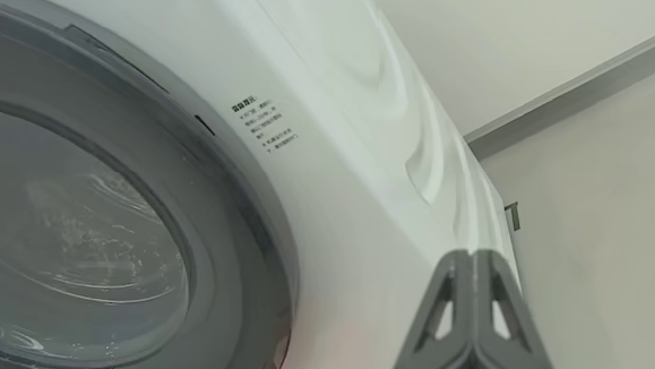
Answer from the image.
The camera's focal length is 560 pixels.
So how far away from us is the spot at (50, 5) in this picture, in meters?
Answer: 0.399 meters.
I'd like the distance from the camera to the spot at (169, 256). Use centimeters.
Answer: 53.2 centimeters.
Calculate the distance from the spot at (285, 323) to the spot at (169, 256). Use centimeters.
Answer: 12.8 centimeters.
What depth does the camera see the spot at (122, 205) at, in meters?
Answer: 0.511 meters.
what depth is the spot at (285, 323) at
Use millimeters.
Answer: 476 millimeters.
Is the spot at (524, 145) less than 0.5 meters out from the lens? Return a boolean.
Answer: False
